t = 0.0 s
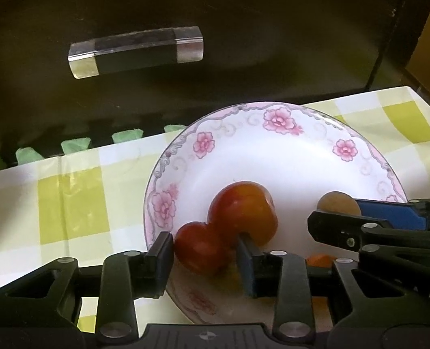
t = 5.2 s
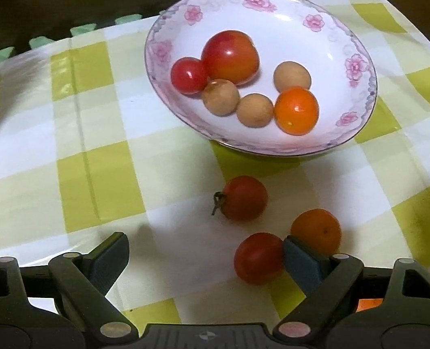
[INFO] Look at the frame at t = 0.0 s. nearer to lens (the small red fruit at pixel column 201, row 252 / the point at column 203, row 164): The small red fruit at pixel column 201, row 252
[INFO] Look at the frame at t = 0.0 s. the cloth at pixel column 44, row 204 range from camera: 8 in
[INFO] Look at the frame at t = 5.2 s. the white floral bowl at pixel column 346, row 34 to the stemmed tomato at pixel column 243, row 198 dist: 7 in
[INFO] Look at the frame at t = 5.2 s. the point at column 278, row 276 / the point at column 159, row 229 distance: 3 in
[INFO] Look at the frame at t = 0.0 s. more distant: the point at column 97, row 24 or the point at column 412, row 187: The point at column 412, row 187
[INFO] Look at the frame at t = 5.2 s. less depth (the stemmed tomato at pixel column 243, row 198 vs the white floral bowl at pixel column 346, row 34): The stemmed tomato
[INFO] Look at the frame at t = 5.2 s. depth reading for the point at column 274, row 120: 8 in
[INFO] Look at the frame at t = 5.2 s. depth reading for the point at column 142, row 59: 10 in
